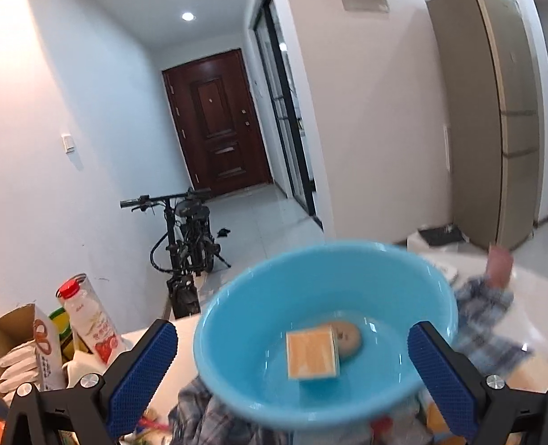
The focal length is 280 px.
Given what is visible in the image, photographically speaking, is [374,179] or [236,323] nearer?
[236,323]

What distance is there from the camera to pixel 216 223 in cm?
317.5

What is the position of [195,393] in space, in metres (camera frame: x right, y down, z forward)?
(-0.110, 0.227, 0.307)

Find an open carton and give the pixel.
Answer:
(30, 346)

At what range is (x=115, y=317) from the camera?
1105 millimetres

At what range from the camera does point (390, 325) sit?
13.90 inches

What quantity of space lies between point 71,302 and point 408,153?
1789 mm

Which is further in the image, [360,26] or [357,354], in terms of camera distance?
[360,26]

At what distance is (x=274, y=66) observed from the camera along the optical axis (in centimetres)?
224.5

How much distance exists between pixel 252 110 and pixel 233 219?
166.0 cm

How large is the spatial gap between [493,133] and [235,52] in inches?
135.69

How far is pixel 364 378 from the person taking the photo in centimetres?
30.0

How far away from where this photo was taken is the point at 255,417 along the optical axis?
18.0 centimetres

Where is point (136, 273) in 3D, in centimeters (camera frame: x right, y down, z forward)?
(-83.7, 29.5, 149.5)

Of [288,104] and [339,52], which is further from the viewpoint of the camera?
[288,104]

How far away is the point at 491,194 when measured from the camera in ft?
4.26

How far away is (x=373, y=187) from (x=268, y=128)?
2152 millimetres

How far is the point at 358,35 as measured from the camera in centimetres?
126.3

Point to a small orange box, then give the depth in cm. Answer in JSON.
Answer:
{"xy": [312, 355], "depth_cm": 29.1}

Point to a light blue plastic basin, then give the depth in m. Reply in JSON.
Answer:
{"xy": [247, 373], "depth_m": 0.320}

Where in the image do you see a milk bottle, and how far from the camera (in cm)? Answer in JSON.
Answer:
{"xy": [88, 315], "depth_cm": 36.0}
